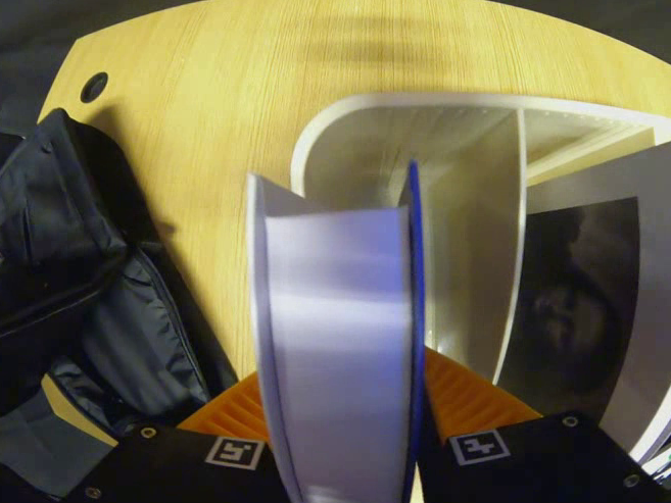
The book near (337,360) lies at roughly 3.6 inches from the camera.
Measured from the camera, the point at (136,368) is 11.7 inches away.
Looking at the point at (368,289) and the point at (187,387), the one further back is the point at (187,387).
